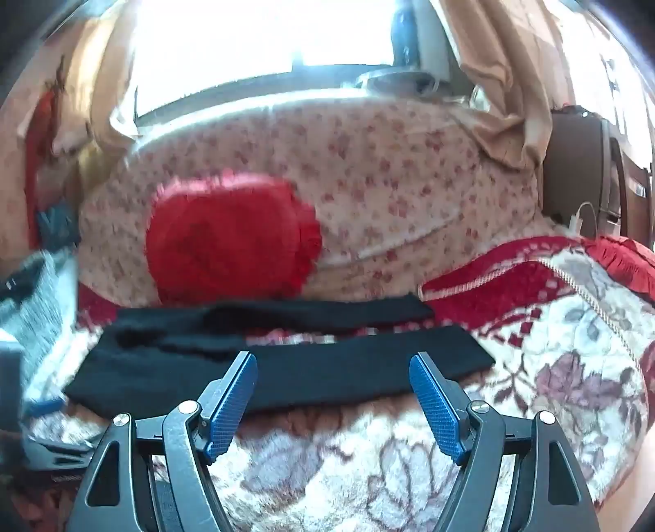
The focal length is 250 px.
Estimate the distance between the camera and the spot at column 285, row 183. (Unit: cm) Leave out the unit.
48.5
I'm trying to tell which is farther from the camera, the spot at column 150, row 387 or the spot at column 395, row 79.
spot at column 395, row 79
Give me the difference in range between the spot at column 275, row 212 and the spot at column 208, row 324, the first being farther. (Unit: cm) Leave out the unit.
14.2
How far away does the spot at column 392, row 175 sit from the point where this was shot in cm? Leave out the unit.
59.0
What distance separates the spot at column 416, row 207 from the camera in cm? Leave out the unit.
57.4
